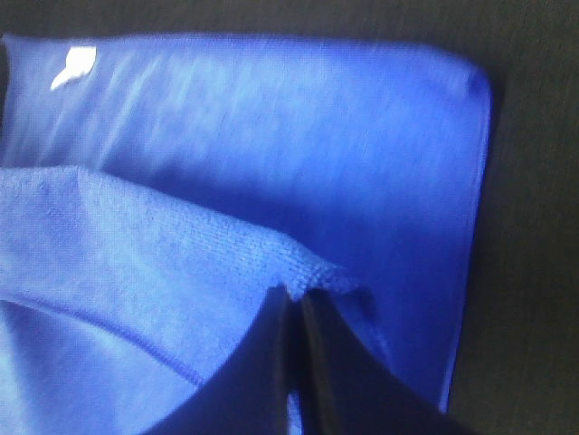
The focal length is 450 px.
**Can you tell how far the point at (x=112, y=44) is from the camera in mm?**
281

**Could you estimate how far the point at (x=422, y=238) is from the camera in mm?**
192

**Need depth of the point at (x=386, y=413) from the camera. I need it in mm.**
64

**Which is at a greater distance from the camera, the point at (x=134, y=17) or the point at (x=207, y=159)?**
point at (x=134, y=17)

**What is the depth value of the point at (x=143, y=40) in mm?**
271

